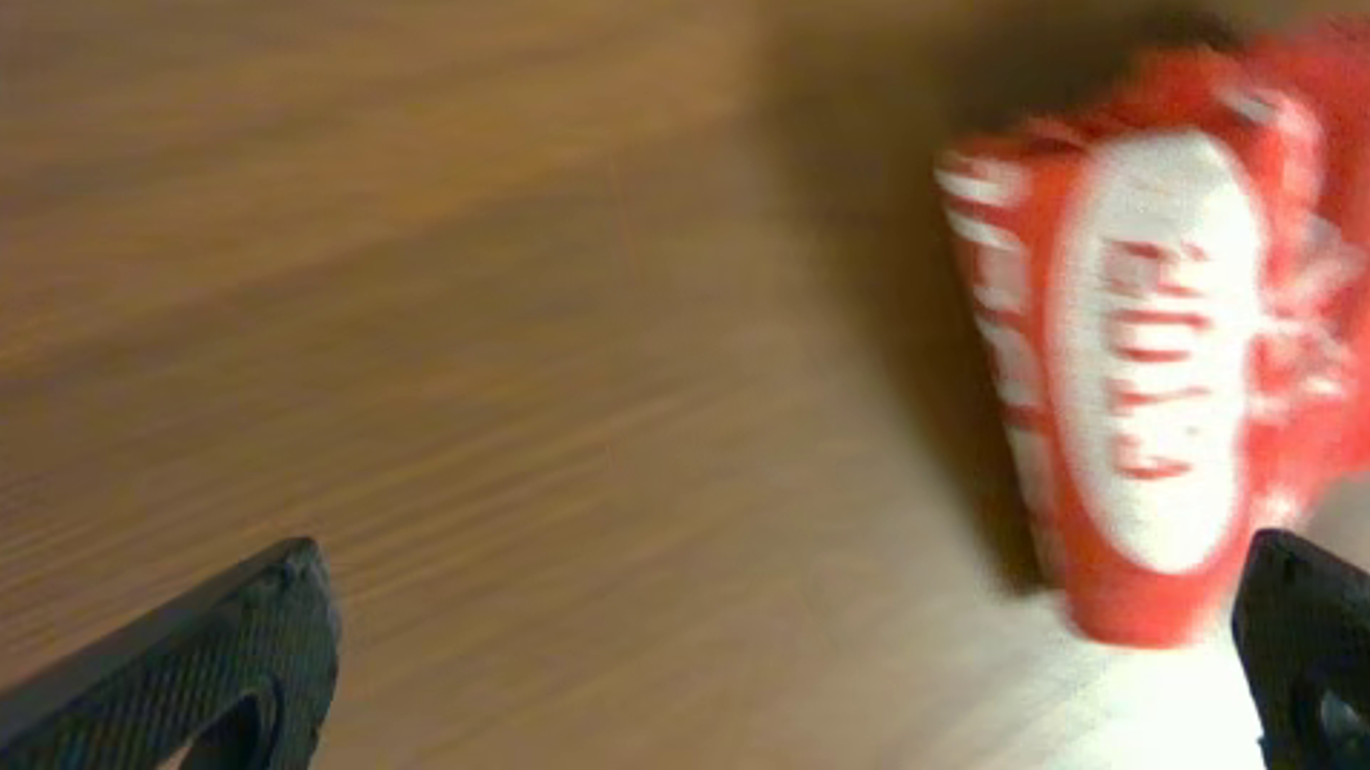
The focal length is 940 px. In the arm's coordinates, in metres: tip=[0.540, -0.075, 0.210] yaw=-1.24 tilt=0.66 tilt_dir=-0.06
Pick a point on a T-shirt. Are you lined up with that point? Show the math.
T-shirt: at (1222, 369)
Spot straight below the gripper: (591, 451)
Error right in the image: about 0.184 m
Error up in the image: about 0.029 m
Image right, in the arm's axes = (cos(yaw), sin(yaw)) = (cos(-1.24), sin(-1.24)) = (0.325, -0.946)
Image up, in the arm's axes = (-sin(yaw), cos(yaw)) = (0.946, 0.325)
Move = error right * image right + error up * image up = 0.184 * (0.325, -0.946) + 0.029 * (0.946, 0.325) = (0.087, -0.165) m
Target = tip + move = (0.540, -0.075) + (0.087, -0.165) = (0.627, -0.240) m
Distance to move = sqrt(0.087^2 + (-0.165)^2) = 0.187 m
Lined up (within 0.02 m)? 0.187 >= 0.02, so no
